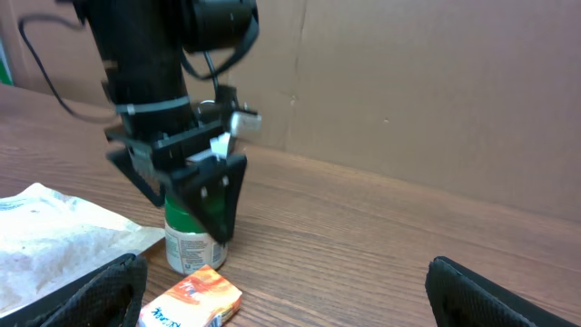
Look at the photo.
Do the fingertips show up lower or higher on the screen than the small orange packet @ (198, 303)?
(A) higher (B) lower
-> A
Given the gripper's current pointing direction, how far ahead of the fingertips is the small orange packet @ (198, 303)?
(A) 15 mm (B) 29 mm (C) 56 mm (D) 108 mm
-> D
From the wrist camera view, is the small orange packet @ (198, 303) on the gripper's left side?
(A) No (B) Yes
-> B
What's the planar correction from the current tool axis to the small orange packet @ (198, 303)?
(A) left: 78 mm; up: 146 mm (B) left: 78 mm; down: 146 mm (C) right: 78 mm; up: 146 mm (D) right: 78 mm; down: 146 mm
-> B
